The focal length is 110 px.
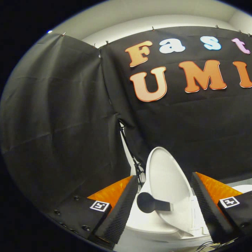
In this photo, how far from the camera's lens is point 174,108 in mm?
976

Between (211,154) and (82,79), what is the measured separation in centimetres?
148.6

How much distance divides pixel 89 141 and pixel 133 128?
579mm

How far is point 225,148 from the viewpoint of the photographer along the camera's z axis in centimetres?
81.2

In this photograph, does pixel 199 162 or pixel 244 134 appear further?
pixel 199 162

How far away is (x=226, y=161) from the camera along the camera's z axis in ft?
2.74

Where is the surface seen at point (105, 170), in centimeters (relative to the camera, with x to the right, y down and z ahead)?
(-21.2, 44.9, 96.6)

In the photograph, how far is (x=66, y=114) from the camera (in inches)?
28.69

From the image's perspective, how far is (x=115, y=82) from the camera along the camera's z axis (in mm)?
1122

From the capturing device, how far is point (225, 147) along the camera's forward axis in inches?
32.22

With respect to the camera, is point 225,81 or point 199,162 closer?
point 225,81

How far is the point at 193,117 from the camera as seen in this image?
2.999 ft

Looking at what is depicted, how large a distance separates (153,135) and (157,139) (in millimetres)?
62

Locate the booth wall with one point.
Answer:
[51, 115]

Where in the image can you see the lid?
(169, 182)

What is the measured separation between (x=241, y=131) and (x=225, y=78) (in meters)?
0.63

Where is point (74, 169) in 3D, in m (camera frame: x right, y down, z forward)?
(-0.397, 0.330, 0.711)

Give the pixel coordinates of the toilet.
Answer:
(145,224)

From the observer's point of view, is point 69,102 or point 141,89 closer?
point 69,102

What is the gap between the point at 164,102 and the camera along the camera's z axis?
1.00 meters
